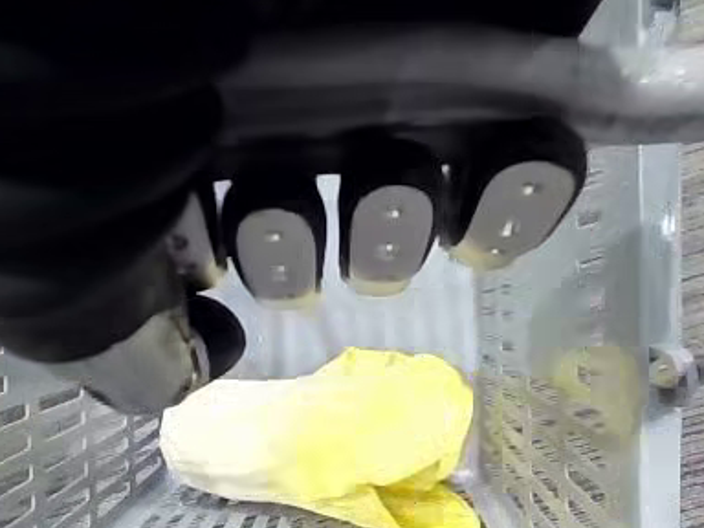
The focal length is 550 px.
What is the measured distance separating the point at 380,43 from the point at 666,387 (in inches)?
5.43

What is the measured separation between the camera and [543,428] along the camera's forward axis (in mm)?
249

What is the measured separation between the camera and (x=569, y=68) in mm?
77

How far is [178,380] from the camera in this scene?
3.81 inches

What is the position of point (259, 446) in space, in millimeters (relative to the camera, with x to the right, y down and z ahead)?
(-54, 107, 314)

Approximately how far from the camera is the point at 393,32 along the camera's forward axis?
0.07 meters

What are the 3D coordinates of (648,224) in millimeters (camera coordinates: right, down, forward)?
(80, -10, 166)

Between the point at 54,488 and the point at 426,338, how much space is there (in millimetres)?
229

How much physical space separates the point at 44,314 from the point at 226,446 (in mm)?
274

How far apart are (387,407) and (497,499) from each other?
0.239 feet

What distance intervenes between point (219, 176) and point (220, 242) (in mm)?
11

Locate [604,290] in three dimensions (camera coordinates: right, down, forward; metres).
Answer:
(0.078, 0.009, 0.186)

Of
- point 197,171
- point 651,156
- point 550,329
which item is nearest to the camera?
point 197,171

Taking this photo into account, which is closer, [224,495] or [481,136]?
[481,136]

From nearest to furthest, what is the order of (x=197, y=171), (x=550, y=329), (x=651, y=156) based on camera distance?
(x=197, y=171) → (x=651, y=156) → (x=550, y=329)

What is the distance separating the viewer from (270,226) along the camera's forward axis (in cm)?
8.6

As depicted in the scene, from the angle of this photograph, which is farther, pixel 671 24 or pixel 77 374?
pixel 671 24

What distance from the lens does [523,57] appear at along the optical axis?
0.249ft

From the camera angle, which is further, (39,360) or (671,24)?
(671,24)

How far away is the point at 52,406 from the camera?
24.3cm

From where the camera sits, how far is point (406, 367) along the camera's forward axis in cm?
33.1

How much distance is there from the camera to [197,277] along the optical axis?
3.70 inches

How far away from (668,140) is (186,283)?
2.94 inches
